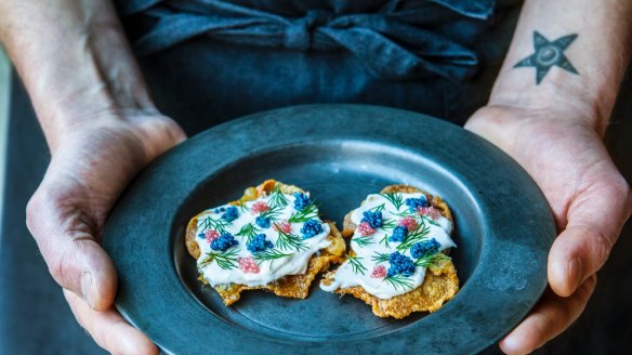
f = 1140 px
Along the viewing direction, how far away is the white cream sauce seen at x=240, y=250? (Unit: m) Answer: About 0.658 meters
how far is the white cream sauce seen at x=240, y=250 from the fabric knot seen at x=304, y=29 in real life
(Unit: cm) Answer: About 16.9 centimeters
